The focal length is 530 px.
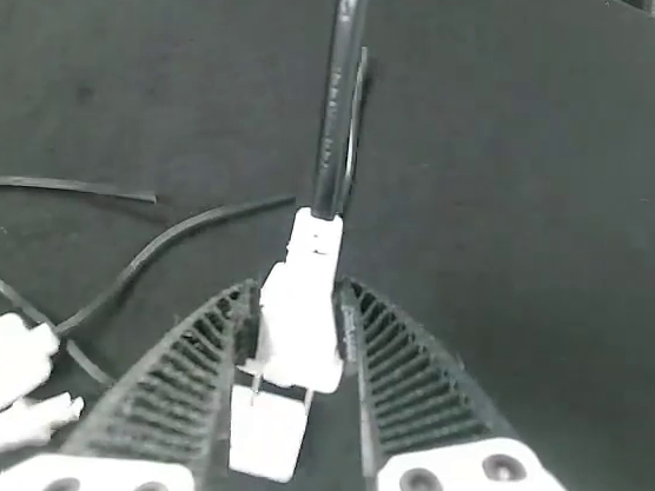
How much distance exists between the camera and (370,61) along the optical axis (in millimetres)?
299

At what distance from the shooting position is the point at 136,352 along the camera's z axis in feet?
0.815

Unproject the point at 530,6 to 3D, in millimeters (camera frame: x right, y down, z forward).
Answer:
(125, -147, 323)

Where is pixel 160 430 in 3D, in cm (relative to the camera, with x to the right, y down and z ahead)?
(-2.6, 2.9, 8.6)

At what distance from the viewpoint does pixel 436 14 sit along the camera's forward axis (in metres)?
0.313

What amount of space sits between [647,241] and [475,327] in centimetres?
11.3

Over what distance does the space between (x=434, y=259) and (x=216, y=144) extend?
0.128 m

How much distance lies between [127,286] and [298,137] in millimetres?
114

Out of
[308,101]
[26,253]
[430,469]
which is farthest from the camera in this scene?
[308,101]

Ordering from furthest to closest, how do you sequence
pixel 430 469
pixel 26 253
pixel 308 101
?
pixel 308 101 → pixel 26 253 → pixel 430 469

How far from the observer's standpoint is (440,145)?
29.2 centimetres

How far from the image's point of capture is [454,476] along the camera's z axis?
76 mm

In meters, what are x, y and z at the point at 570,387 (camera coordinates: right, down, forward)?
(0.121, 0.071, 0.269)

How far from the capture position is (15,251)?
0.826ft

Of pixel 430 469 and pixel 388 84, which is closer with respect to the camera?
pixel 430 469

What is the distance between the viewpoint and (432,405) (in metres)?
0.091

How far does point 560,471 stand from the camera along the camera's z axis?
25.8 cm

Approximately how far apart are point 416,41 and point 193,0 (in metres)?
0.128

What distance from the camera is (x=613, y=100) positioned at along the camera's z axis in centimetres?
31.4

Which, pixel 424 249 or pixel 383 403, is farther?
pixel 424 249

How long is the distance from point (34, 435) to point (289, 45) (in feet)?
0.736

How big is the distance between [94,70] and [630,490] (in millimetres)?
340

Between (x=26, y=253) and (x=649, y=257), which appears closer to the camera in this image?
(x=26, y=253)
